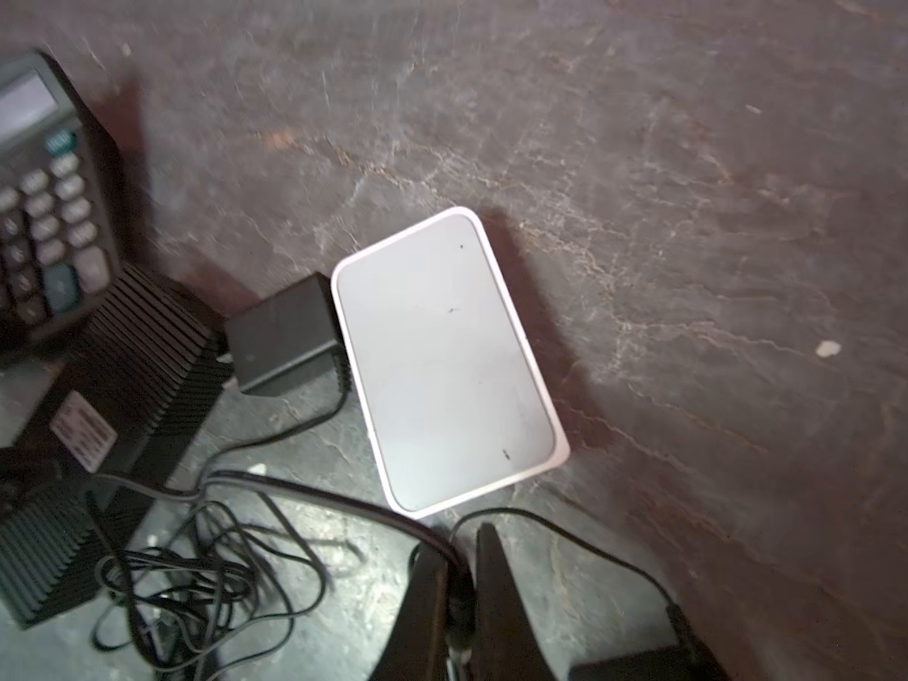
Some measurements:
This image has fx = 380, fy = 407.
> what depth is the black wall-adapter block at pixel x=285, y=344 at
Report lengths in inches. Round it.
6 inches
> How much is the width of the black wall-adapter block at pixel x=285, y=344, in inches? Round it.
2 inches
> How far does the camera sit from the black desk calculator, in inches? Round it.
9 inches
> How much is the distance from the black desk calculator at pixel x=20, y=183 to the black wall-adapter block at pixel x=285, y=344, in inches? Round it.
8 inches
